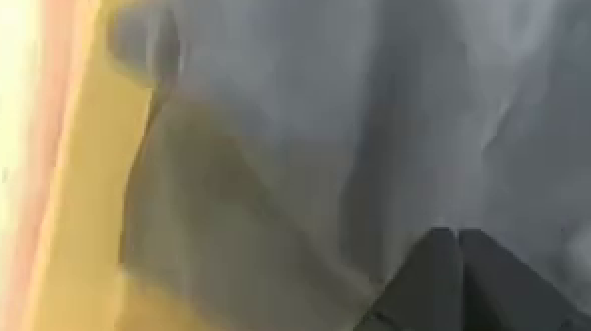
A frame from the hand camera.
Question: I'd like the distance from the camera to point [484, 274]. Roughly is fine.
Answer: 83 mm

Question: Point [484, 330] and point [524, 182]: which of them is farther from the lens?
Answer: Point [524, 182]

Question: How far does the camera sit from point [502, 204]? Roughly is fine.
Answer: 122 mm

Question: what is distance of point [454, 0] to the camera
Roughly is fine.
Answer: 122 mm

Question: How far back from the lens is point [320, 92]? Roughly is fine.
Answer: 126 mm

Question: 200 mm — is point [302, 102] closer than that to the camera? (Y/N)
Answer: Y

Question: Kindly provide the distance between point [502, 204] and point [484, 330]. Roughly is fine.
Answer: 50 mm

